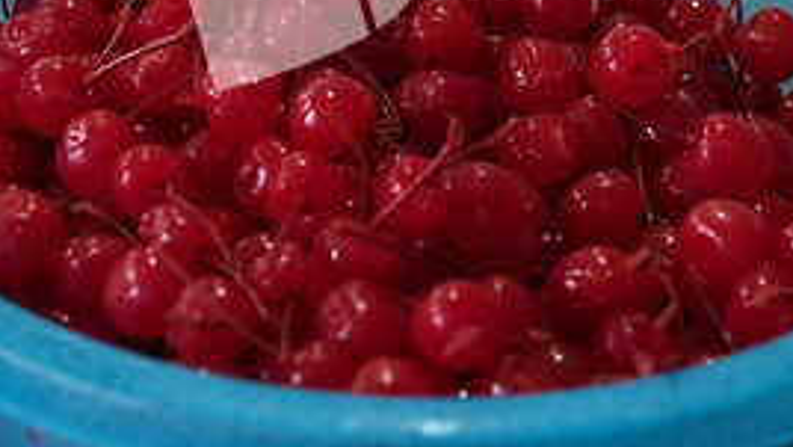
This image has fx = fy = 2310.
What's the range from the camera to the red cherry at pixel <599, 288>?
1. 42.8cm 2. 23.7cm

1

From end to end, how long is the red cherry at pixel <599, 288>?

2.1cm

